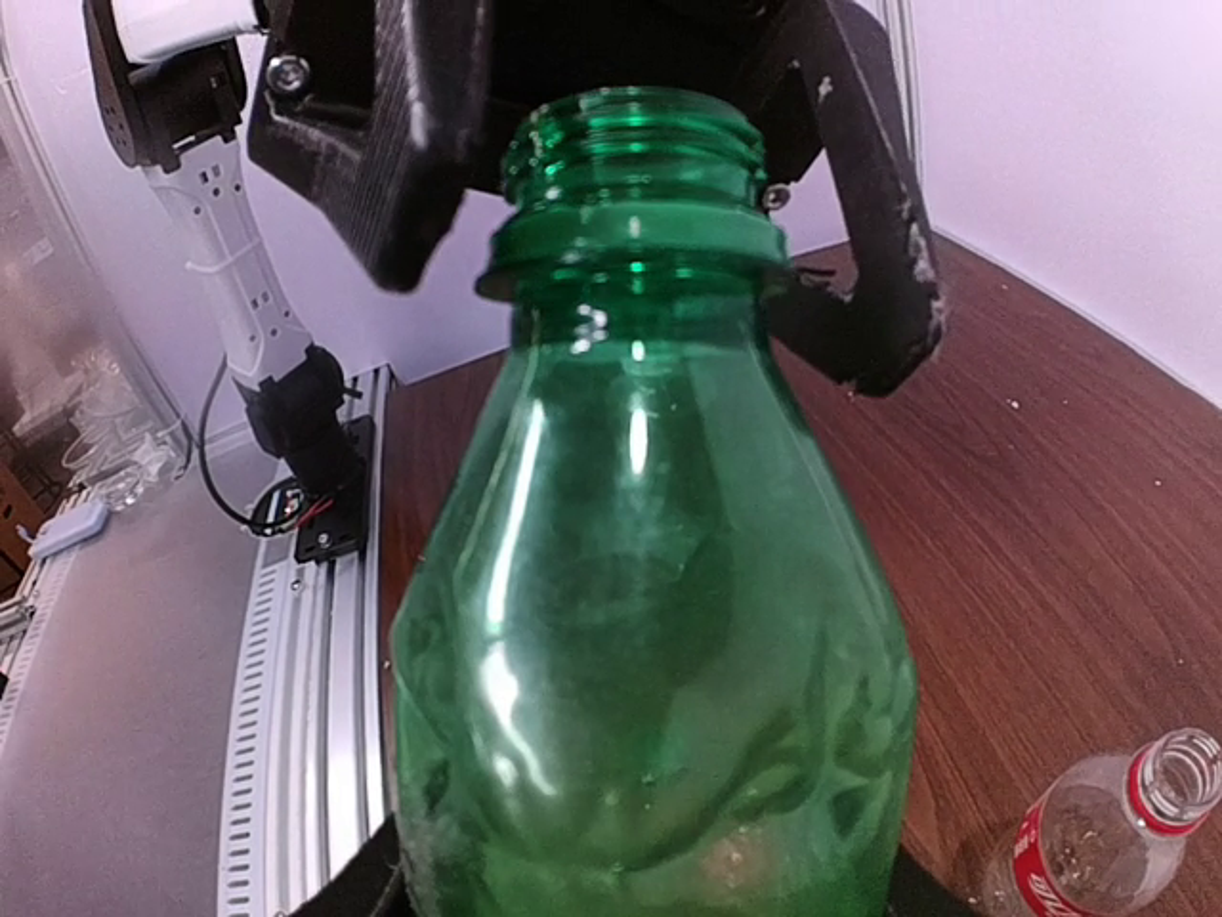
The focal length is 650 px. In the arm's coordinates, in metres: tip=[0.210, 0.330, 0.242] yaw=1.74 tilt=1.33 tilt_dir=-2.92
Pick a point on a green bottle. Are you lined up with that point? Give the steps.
Green bottle: pixel (640, 631)
Spot straight below the gripper: (630, 801)
Gap right in the picture ≈ 0.013 m
Gap up in the picture ≈ -0.012 m (measured parallel to the ground, though from here the point appears above the landing spot)
Picture right, in the arm's axes = (cos(yaw), sin(yaw)) = (cos(1.74), sin(1.74)) = (-0.168, 0.986)
Picture up, in the arm's axes = (-sin(yaw), cos(yaw)) = (-0.986, -0.168)
Move = gap right · picture right + gap up · picture up = 0.013 · (-0.168, 0.986) + (-0.012) · (-0.986, -0.168) = (0.010, 0.015) m
Target = tip + move = (0.210, 0.330) + (0.010, 0.015) = (0.220, 0.345) m
Distance to move = √(0.010² + 0.015²) = 0.018 m
Lined up (within 0.02 m)? 0.018 < 0.02, so yes
